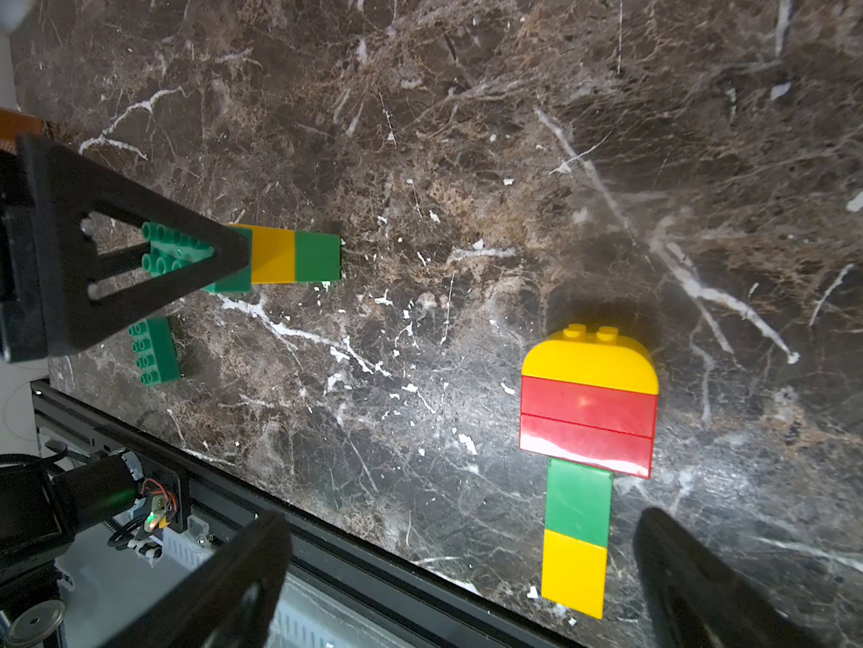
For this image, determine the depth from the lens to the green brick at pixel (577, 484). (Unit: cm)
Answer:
18.5 centimeters
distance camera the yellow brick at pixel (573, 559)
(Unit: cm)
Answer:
19.0 centimeters
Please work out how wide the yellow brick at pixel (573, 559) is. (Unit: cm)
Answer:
3.2 centimeters
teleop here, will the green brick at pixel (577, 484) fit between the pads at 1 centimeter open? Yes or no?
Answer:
No
